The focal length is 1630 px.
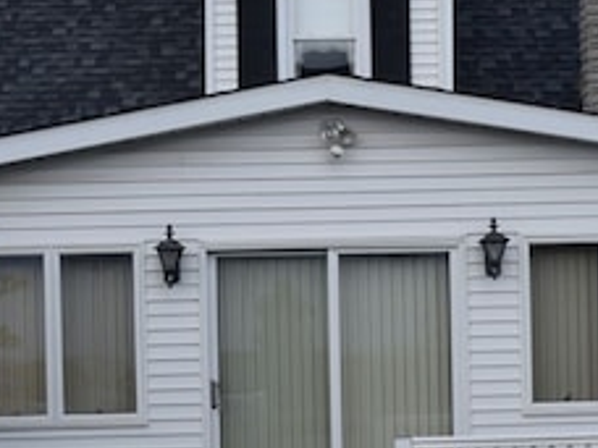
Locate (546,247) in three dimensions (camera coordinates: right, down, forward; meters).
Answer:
(1.71, 0.16, 11.20)

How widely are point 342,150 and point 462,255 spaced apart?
43.0 inches

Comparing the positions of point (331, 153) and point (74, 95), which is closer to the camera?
point (331, 153)

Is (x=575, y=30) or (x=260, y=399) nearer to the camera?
(x=260, y=399)

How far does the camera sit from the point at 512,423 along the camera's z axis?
36.2ft

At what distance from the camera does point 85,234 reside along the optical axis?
11.1 meters

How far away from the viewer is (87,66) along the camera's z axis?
15.8m

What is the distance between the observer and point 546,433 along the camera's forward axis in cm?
1105

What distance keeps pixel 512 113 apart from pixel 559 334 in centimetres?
156

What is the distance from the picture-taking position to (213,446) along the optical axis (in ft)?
36.2

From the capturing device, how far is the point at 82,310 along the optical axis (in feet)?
36.6

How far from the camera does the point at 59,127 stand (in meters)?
10.8

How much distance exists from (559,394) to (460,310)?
2.99ft

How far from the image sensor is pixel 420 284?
442 inches

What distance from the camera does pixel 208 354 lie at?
36.3 feet

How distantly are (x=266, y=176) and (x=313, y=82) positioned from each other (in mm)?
737

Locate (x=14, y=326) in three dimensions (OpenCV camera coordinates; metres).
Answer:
(-1.92, 0.70, 11.14)

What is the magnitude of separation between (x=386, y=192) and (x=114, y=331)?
2.08 m

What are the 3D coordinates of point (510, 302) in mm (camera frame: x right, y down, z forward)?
(1441, 536, 11066)

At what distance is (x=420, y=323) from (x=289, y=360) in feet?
3.08

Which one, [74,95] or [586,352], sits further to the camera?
[74,95]
